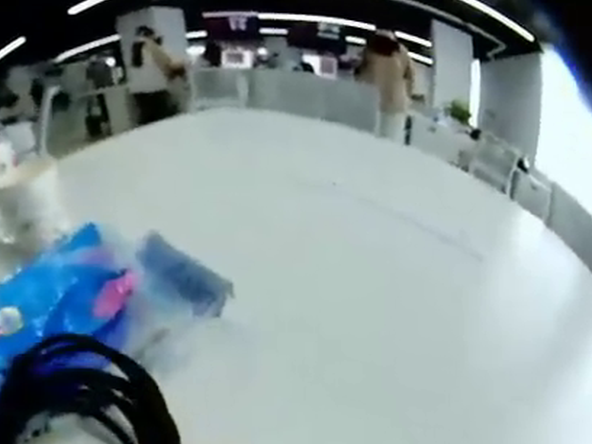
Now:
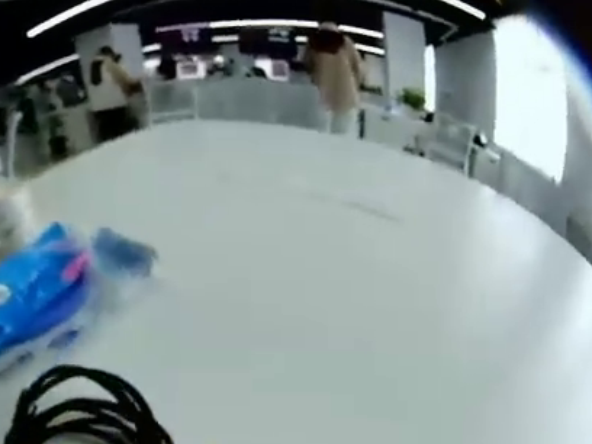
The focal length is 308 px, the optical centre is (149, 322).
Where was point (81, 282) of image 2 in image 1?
[124, 315]
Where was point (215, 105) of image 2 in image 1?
[261, 96]
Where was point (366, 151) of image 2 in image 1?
[428, 167]
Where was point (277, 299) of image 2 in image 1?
[376, 368]
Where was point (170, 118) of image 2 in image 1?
[214, 105]
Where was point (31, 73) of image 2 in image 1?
[70, 51]
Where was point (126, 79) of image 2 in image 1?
[169, 62]
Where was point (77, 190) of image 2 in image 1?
[116, 176]
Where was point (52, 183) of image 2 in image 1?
[86, 165]
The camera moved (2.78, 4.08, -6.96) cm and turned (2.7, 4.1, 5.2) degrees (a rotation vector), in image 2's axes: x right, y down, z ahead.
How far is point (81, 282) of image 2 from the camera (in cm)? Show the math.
Match in image 1: (124, 315)
Lens distortion: small
With the camera's turn undone = (124, 315) rotated by (-2.7, -4.1, -5.2) degrees = (102, 333)
Shift in y = 333 − 282 = 51 px
Pixels from centre = 333 − 322 = 11 px
Depth = (focal length × move down − pixels from centre × move ahead) ÷ shift = (308 × 4.08 − 11 × (-6.96)) ÷ 51 = (1256.64 − (-76.56)) ÷ 51 = 1333.2 ÷ 51 = 26.1 cm
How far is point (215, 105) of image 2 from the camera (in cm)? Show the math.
Match in image 1: (261, 96)
Lens distortion: too large to triangulate
Estimated depth ≈ 90.4 cm
